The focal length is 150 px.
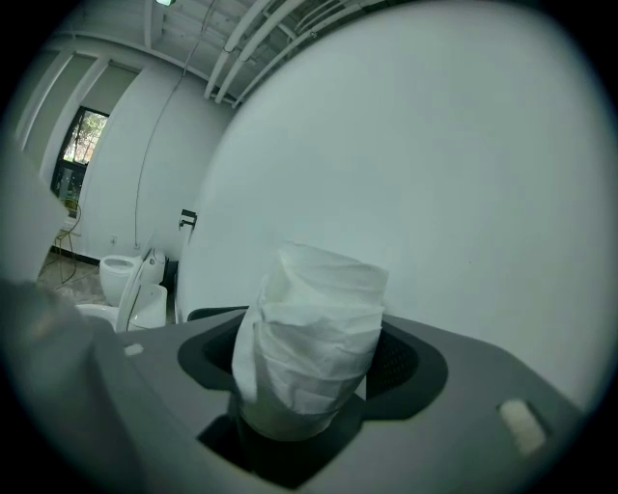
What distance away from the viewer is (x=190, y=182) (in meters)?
1.509

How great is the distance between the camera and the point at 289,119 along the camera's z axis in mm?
275

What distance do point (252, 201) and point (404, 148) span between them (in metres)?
0.263

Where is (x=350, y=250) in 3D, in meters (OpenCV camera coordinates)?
(0.036, 0.006, 0.125)

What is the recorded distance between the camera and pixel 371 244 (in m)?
0.114

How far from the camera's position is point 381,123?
4.98 inches

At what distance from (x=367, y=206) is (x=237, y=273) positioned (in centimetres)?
24.5

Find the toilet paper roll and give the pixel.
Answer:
(315, 324)

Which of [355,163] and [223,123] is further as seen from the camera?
[223,123]

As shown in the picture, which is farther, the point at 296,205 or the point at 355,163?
the point at 296,205

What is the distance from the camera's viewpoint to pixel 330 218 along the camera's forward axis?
0.146 meters

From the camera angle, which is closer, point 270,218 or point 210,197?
point 270,218

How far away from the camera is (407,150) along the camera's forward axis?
10.6 cm

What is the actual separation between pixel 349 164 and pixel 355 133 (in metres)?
0.048

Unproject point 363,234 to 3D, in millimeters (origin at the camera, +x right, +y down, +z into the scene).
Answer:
(46, -7, 120)

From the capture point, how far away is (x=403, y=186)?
0.105m

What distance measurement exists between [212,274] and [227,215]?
0.168m

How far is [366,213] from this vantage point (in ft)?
0.401
